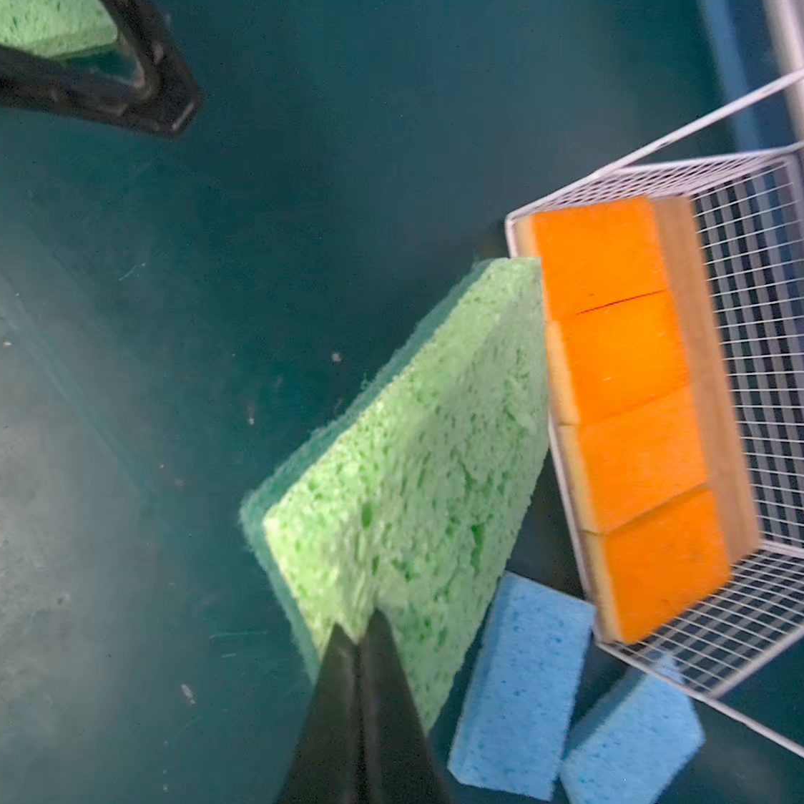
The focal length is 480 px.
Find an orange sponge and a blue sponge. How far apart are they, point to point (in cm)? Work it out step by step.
Orange sponge: at (658, 565), depth: about 33.8 cm
Blue sponge: at (525, 681), depth: about 31.7 cm
Offset in the image plane: about 11.9 cm
Depth offset = 33.8 - 31.7 = 2.1 cm
Straight-line distance = sqrt(offset in the image plane^2 + depth offset^2) = sqrt(11.9^2 + 2.1^2) = 12.1 cm
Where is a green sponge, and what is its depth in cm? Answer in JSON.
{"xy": [381, 520], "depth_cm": 9.6}
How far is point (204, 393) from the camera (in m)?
0.27
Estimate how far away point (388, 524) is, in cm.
9.8
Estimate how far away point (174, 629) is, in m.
0.26
